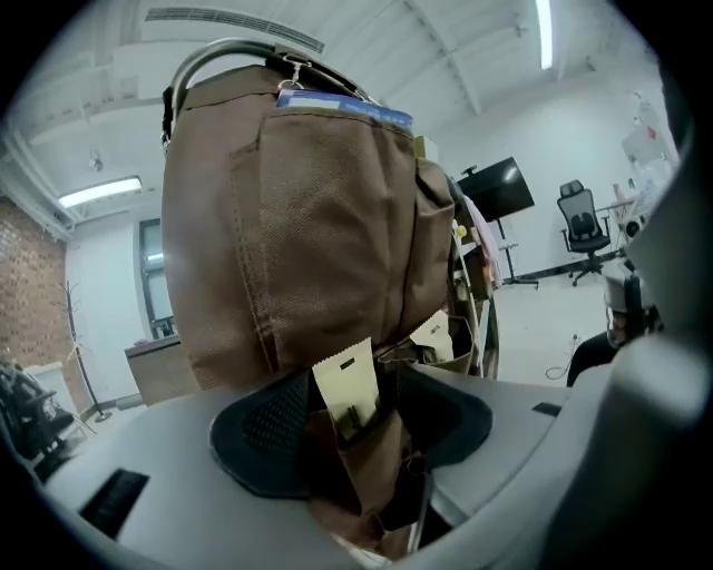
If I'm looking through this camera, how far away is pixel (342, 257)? 83 mm
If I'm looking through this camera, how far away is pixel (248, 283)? 73 mm
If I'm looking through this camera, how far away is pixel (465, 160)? 2232 mm
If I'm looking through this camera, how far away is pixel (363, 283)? 94 mm
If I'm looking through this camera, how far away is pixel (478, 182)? 2008 mm
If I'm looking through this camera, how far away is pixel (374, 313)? 106 mm
